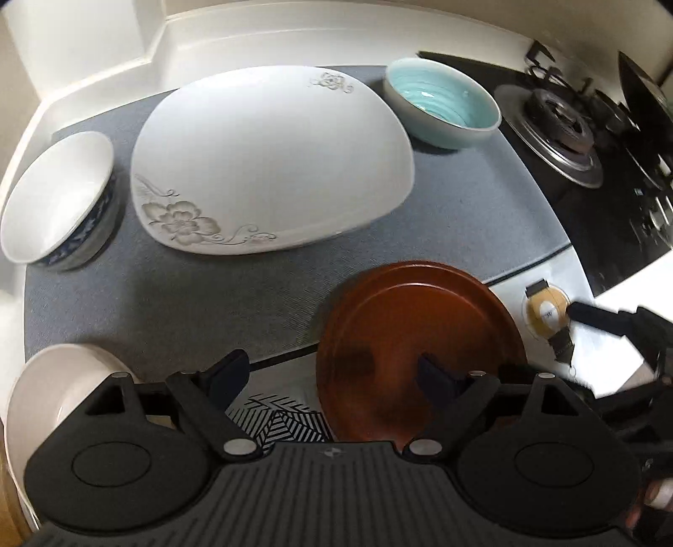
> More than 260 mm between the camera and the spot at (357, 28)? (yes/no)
Yes.
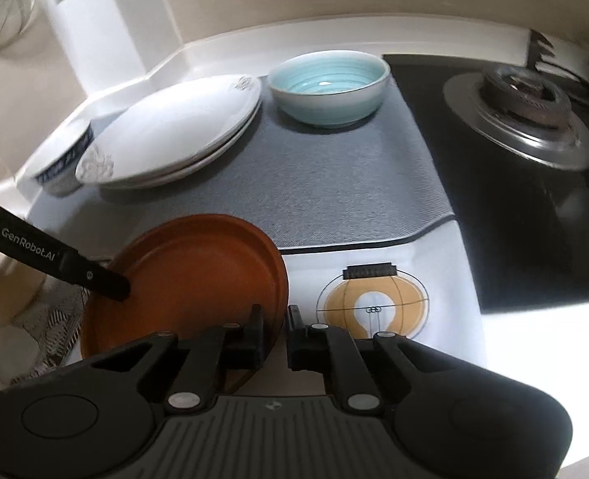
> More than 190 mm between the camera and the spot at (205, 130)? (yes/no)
Yes.
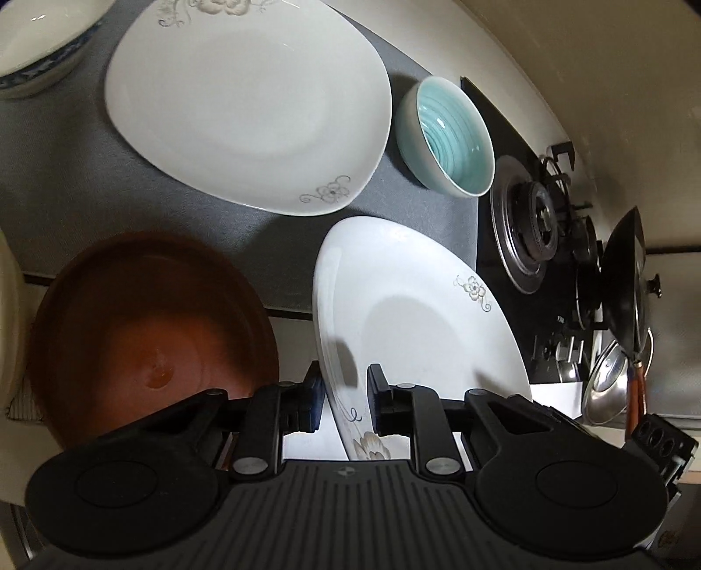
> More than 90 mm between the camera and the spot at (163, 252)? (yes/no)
Yes.
